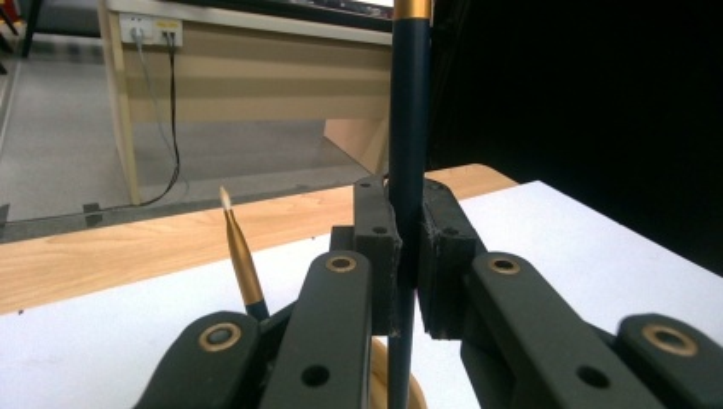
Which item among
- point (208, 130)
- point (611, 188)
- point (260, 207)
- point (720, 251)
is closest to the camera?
point (260, 207)

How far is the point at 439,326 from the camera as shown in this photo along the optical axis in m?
0.085

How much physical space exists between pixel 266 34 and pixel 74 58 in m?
2.460

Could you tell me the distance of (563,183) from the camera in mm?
1151

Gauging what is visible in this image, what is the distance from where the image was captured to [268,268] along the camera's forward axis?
28.9 centimetres

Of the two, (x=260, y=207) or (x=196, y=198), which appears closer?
(x=260, y=207)

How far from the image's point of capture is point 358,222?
0.085m

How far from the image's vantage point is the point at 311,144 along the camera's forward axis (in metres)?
2.205

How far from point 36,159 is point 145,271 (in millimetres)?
1834

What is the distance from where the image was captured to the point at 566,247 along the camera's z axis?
1.332 feet

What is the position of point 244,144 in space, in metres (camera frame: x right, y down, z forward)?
(-0.644, -0.335, 2.043)

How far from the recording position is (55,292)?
0.255 metres

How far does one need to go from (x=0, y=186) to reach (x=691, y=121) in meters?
2.234

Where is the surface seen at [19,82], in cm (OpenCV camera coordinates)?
(-210.2, -75.1, 226.4)

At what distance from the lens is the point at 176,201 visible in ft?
4.901

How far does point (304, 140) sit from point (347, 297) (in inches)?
87.96

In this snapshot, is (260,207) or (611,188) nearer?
(260,207)
